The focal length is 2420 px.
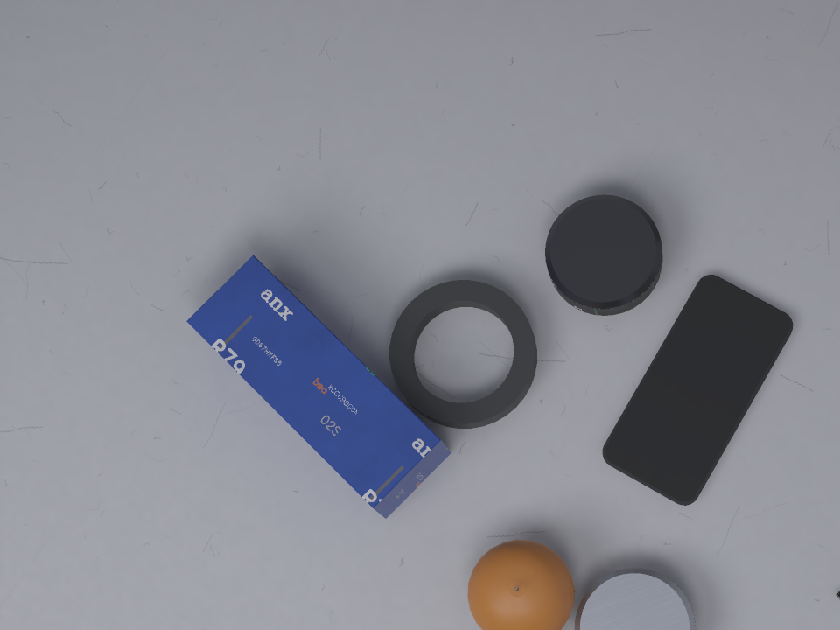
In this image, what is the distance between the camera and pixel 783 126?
5.886ft

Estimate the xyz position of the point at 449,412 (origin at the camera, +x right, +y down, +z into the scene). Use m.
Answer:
(0.021, 0.071, 1.758)

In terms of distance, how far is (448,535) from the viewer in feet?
5.793

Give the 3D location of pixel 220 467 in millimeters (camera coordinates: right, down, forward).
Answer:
(-148, 113, 1796)

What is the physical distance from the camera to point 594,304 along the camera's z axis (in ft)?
5.745

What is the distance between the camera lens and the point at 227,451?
179.7 centimetres

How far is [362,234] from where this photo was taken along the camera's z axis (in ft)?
5.960

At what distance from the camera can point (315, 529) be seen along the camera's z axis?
177.8cm

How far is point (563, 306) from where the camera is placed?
1.788 metres

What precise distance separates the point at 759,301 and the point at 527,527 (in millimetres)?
236

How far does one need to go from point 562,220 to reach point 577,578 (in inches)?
10.25

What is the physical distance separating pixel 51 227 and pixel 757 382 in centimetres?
54.7

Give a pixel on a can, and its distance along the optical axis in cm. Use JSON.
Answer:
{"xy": [604, 255], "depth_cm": 175.6}

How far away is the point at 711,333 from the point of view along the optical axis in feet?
5.782

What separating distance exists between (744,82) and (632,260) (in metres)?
0.168

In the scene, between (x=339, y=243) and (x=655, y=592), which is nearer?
(x=655, y=592)

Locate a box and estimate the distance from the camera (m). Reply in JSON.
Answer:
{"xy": [319, 387], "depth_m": 1.727}
